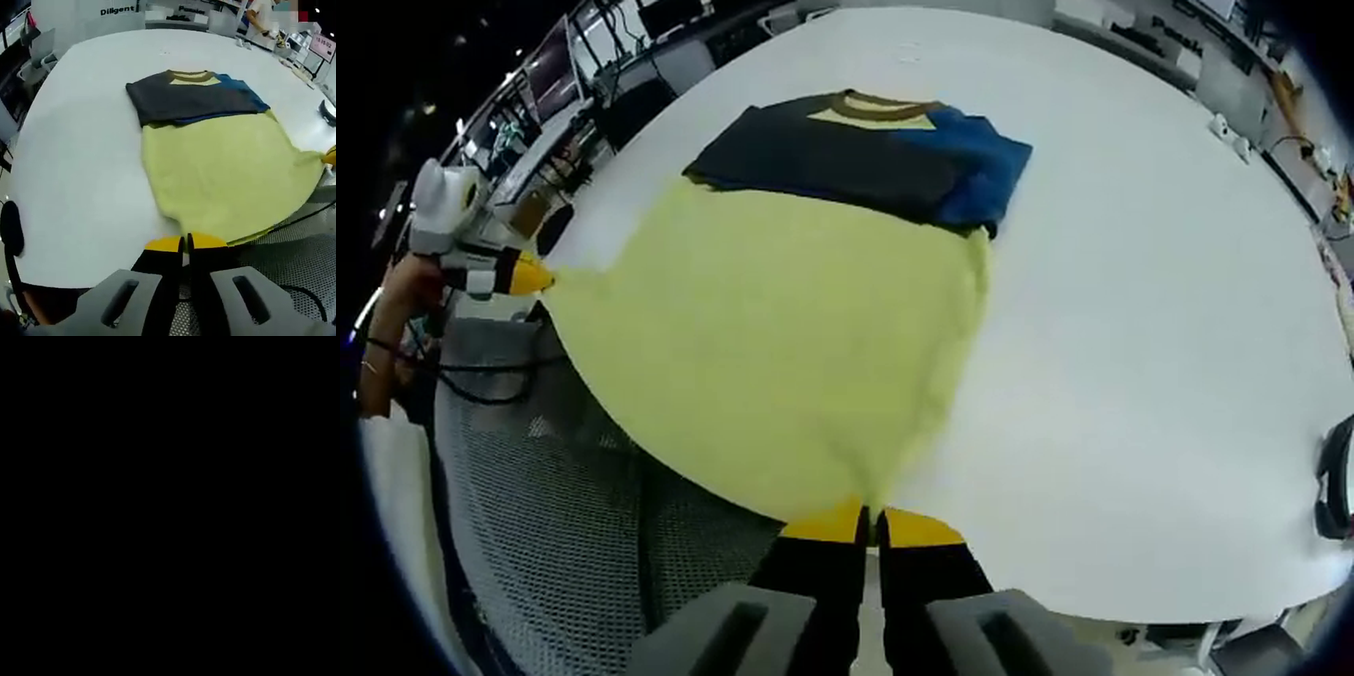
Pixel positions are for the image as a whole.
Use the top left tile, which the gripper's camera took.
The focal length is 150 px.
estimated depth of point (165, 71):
347 millimeters
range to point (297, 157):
251 millimeters
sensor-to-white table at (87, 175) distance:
209 millimeters
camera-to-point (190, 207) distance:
195 millimeters
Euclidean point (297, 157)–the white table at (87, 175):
431 millimeters
